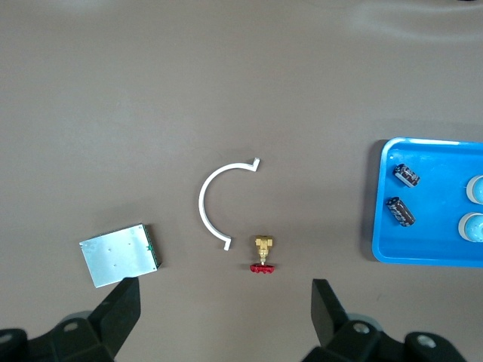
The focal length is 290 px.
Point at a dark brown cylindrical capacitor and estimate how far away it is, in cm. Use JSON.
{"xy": [396, 207], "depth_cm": 60.4}
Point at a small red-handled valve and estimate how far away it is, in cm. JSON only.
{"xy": [257, 268], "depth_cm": 59.5}
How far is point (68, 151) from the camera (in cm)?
59.3
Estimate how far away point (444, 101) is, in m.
0.619
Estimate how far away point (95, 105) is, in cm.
58.8
